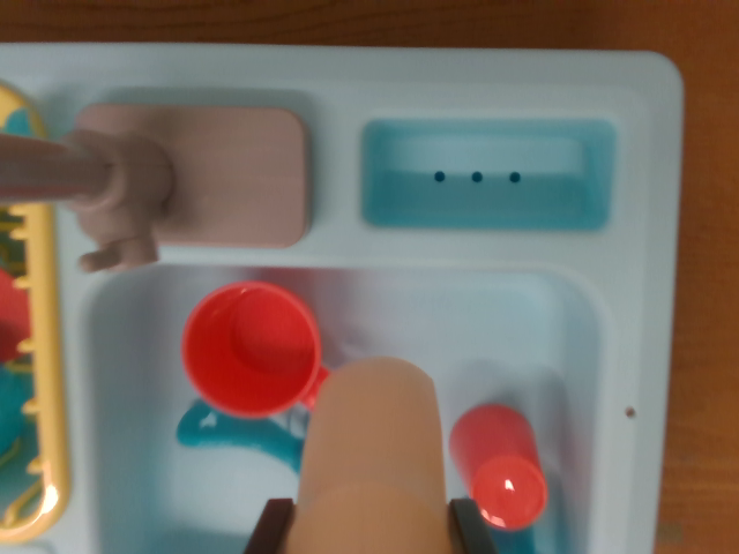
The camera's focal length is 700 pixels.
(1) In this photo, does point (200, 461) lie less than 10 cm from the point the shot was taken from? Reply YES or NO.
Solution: NO.
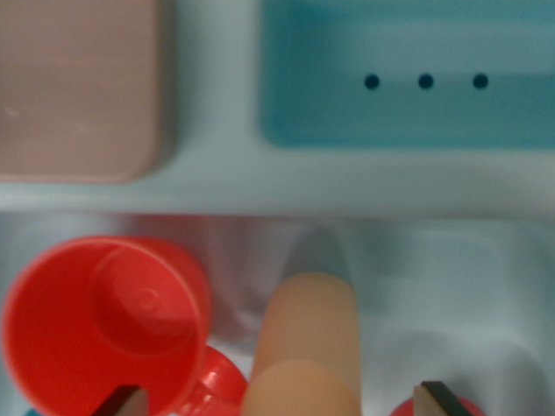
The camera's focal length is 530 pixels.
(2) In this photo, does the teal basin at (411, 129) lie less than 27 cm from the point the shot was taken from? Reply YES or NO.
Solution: YES.
